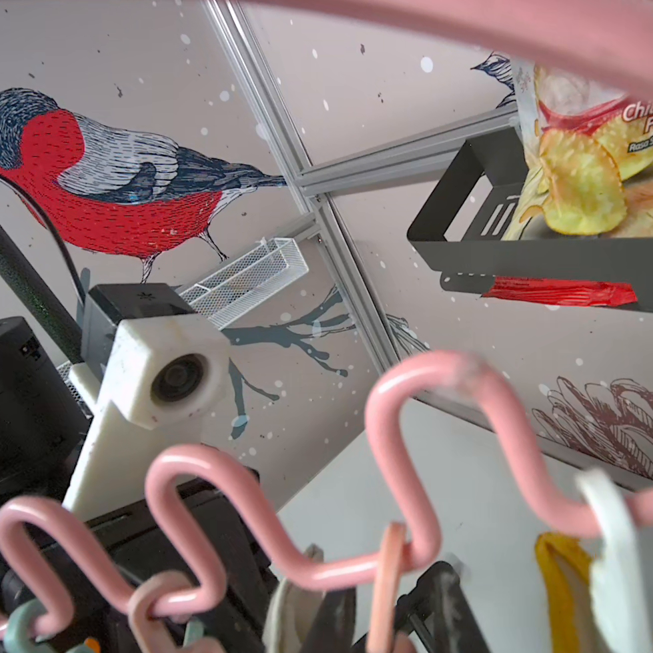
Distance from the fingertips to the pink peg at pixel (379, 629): 1.8 centimetres.
